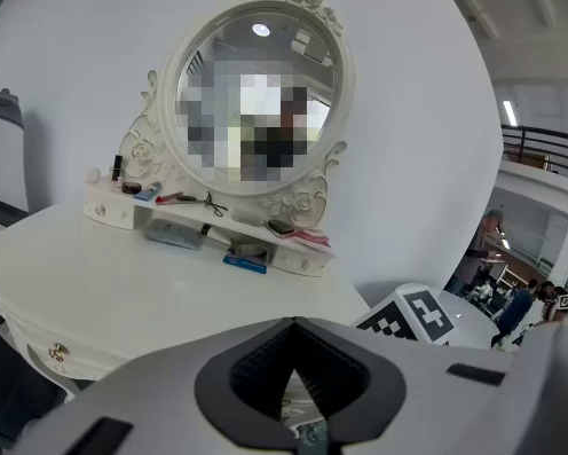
the spot at pixel [361, 89] distance from viewpoint	44.9 centimeters
range offset the spot at pixel [440, 280] behind the spot at pixel [220, 135]	56.5 centimeters
farthest of the spot at pixel [257, 155] and the spot at pixel [196, 318]	the spot at pixel [257, 155]
depth at the spot at pixel [427, 139]	55.7 centimeters
distance the spot at pixel [440, 280] to the spot at pixel [220, 135]	164.7 centimeters
depth of the spot at pixel [194, 226]	49.2 centimeters
